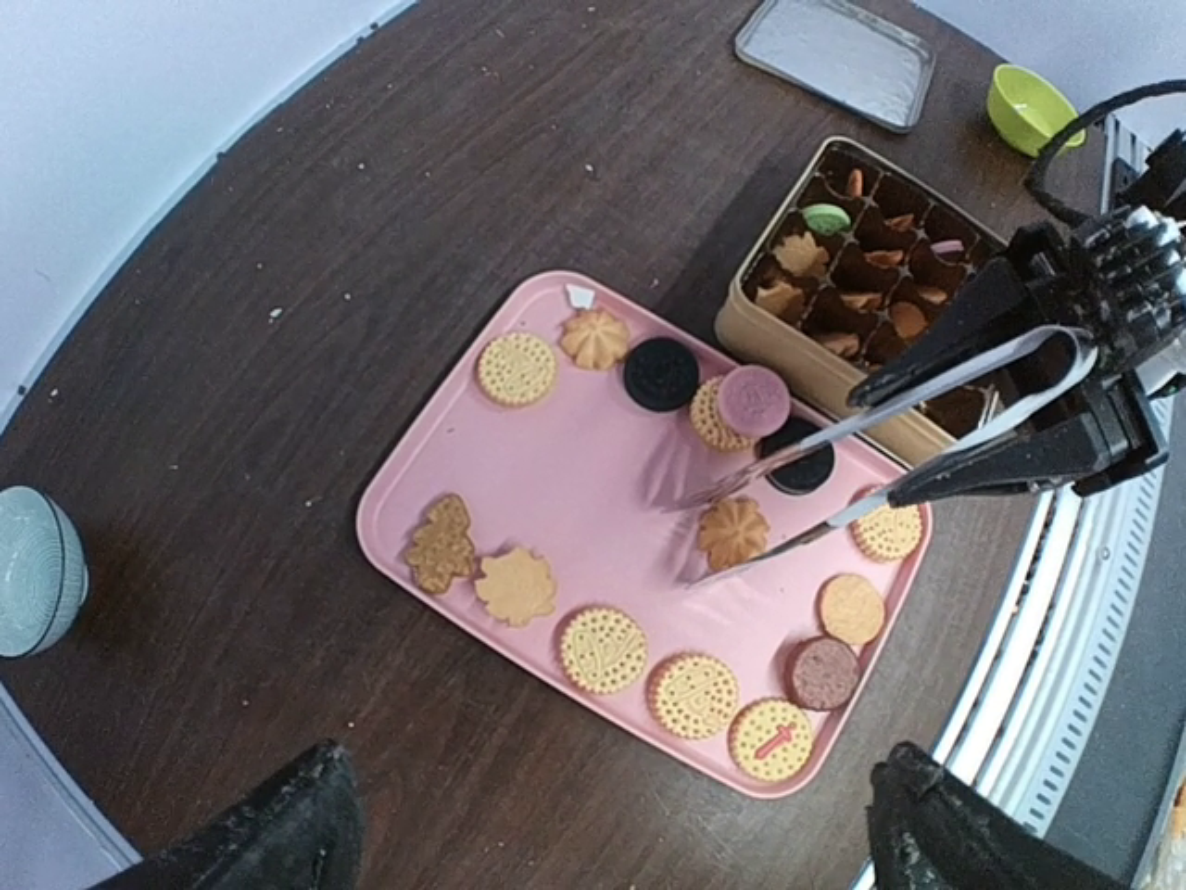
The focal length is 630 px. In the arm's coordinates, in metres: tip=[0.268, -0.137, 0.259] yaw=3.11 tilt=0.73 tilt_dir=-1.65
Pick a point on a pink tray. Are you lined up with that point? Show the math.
Pink tray: at (556, 483)
Where the gripper would land if it went straight down: (594, 696)
Offset right in the image ≈ -0.024 m
Offset up in the image ≈ 0.120 m
Image right, in the arm's axes = (cos(yaw), sin(yaw)) = (cos(3.11), sin(3.11)) = (-1.000, 0.032)
Image up, in the arm's axes = (-sin(yaw), cos(yaw)) = (-0.032, -1.000)
Move = offset right · image right + offset up · image up = -0.024 · (-1.000, 0.032) + 0.120 · (-0.032, -1.000) = (0.020, -0.121) m
New position = tip + move = (0.268, -0.137) + (0.020, -0.121) = (0.288, -0.258) m
Length of the move = √(0.020² + (-0.121)²) = 0.123 m
Lined up (within 0.02 m)? 0.123 ≥ 0.02, so no
